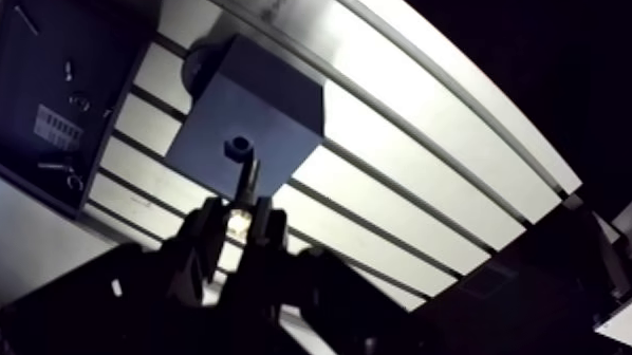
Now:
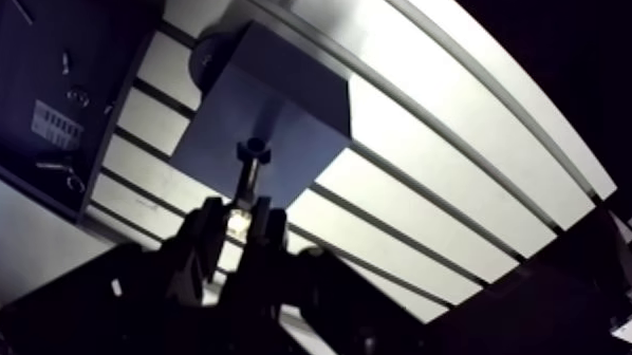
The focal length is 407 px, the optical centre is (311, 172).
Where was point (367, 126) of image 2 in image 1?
[340, 126]
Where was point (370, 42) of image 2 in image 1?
[343, 52]
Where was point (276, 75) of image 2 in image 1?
[258, 82]
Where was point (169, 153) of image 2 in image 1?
[163, 154]
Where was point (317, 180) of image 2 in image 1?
[294, 175]
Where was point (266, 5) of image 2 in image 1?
[250, 20]
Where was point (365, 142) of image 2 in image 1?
[336, 140]
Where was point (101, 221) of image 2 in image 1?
[98, 219]
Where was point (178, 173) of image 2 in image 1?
[170, 172]
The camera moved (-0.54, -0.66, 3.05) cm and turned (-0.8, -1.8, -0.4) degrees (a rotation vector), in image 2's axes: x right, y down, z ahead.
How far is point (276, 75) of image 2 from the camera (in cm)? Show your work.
In image 1: (258, 82)
Lens distortion: small
With the camera's turn undone = (258, 82) rotated by (0.8, 1.8, 0.4) degrees = (271, 76)
Shift in x = 271 − 276 = -5 px, too small to triangulate
Depth by eye ≈ 20.4 cm
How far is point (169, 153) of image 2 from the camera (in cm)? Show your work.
In image 1: (163, 154)
Lens distortion: too large to triangulate
Depth by eye ≈ 30.6 cm
